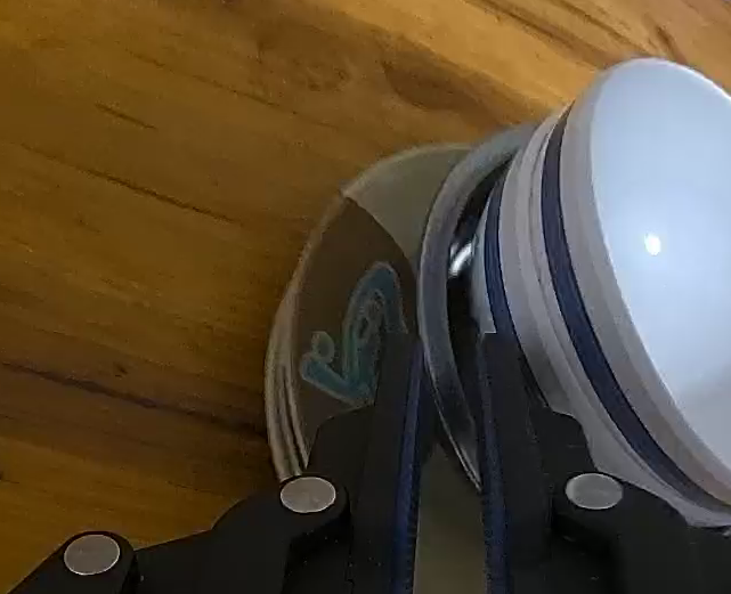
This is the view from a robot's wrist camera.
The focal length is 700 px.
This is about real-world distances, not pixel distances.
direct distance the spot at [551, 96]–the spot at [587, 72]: 1.7in
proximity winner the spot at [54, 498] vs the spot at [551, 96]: the spot at [54, 498]
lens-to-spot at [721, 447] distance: 4.6in
